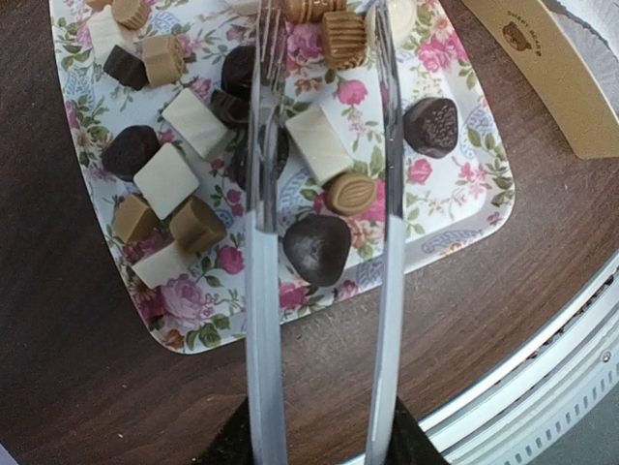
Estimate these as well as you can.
The chocolate at (317,247) lies at a distance from the spot at (440,97) of about 11 cm.
The camera depth at the spot at (191,60) is 15 cm.
The chocolate at (317,247) appears at a camera distance of 14 cm.
The range from the camera to the spot at (506,233) is 17 cm.
